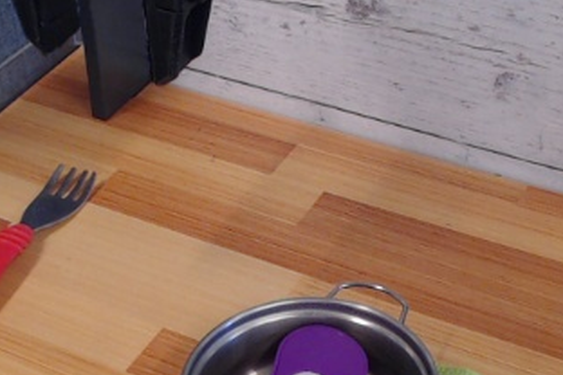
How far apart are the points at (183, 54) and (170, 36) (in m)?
0.023
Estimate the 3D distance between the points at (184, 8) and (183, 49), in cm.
2.9
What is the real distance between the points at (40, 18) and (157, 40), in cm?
5.5
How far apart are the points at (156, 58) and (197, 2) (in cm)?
2.7
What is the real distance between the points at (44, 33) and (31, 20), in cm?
0.7
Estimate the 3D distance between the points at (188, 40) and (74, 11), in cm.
5.6
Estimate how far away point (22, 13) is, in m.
0.426
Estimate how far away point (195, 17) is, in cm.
42.1
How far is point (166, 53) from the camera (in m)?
0.409
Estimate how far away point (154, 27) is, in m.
0.403
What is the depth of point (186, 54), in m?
0.428
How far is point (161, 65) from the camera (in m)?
0.414
